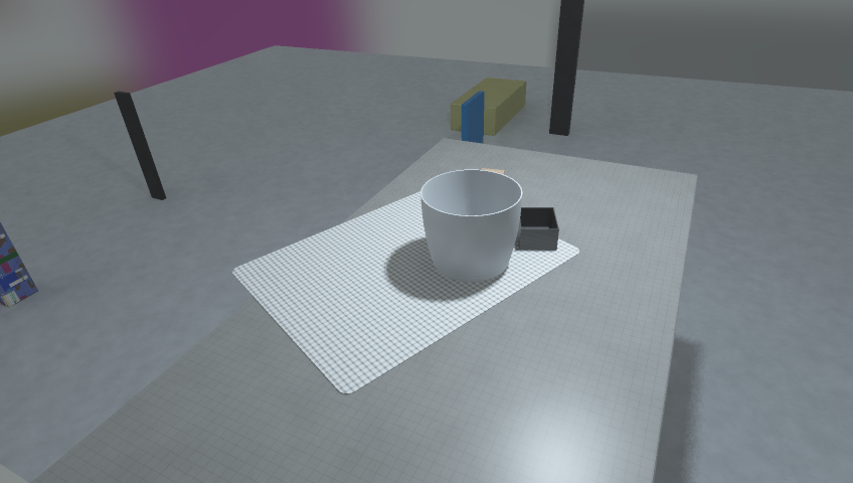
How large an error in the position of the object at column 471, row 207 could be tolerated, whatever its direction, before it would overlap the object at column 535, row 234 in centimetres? 1.9 centimetres
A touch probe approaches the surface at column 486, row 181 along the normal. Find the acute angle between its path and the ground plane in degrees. 1°
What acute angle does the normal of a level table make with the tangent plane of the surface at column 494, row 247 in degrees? 6°
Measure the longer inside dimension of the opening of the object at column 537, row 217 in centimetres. 8.4 centimetres
